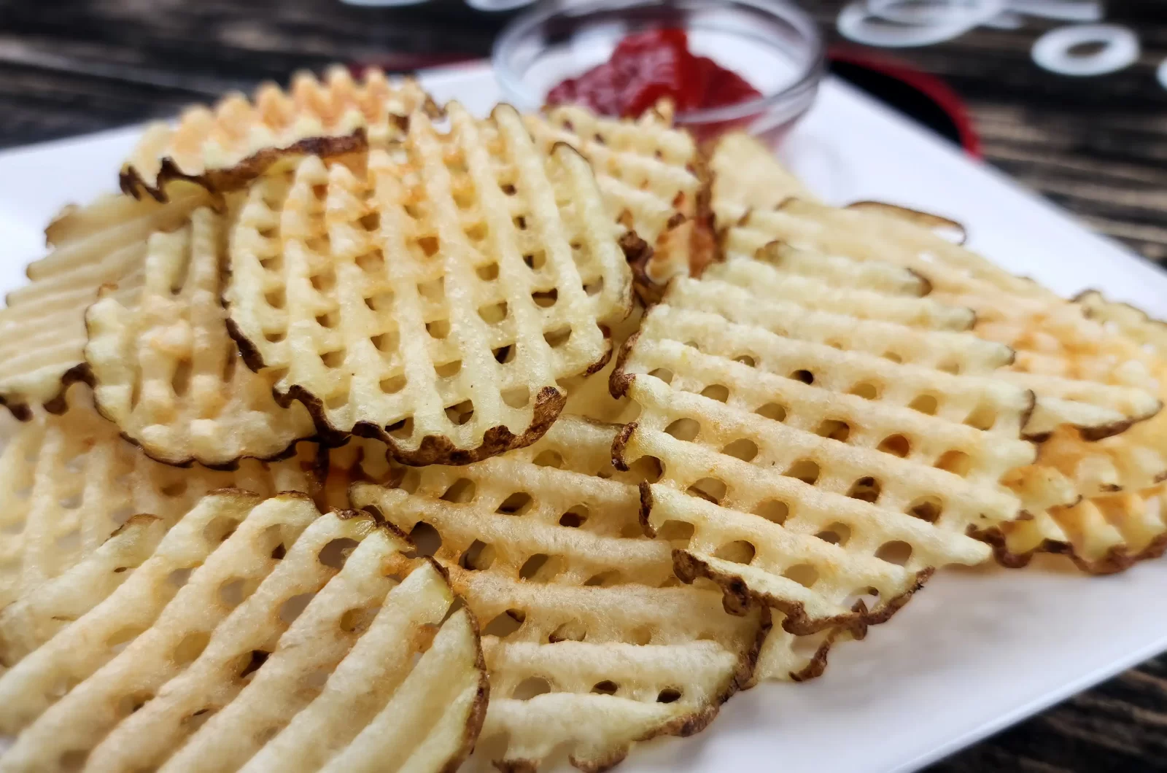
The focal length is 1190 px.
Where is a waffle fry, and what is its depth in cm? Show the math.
Position in the image: (982, 297)
Endpoints: (754, 209), (1157, 409)
Size in the image = √((1157 - 754)² + (409 - 209)²) = 450 px
Actual size ≈ 6.1 cm
Depth = focal length × actual size / size in the image = 1190 × 6.1 / 450 = 16.1 cm
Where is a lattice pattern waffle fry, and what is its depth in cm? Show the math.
Position in the image: (816, 450)
Endpoints: (613, 390), (1019, 509)
Size in the image = √((1019 - 613)² + (509 - 390)²) = 423 px
Actual size ≈ 5.0 cm
Depth = focal length × actual size / size in the image = 1190 × 5.0 / 423 = 14.1 cm
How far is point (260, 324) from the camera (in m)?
0.144
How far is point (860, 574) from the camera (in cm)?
13.0
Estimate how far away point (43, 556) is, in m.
0.143
